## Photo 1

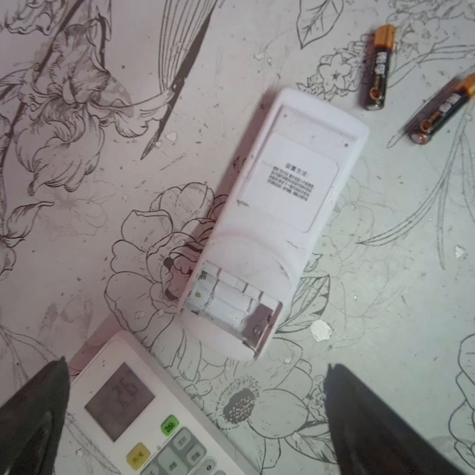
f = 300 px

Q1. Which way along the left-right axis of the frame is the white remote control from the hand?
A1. left

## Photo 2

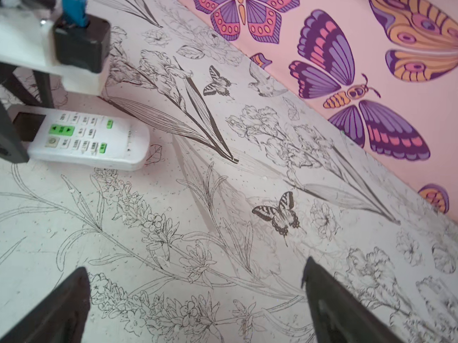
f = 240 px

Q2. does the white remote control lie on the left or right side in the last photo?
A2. left

